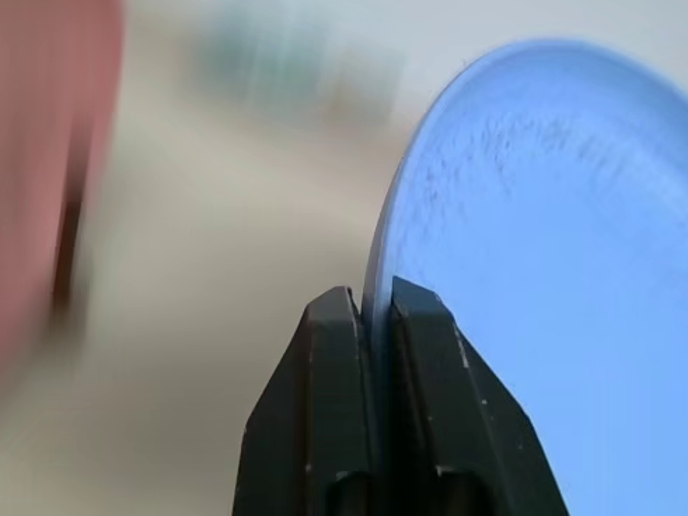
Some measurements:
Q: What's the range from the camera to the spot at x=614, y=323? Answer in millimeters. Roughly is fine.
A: 157 millimeters
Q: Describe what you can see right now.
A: My black gripper jaws are closed on the rim of a blue plate-like object, with a blurry pale surface behind it and a blurred pinkish-red object on the left.
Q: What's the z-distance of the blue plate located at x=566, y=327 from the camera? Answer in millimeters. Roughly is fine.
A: 145 millimeters
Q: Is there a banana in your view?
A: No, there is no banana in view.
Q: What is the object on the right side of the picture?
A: It is a smooth blue object that looks like a plate.
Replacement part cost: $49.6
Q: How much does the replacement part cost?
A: The replacement part costs $49.6.
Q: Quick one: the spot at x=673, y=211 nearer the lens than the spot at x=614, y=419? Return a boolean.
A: false
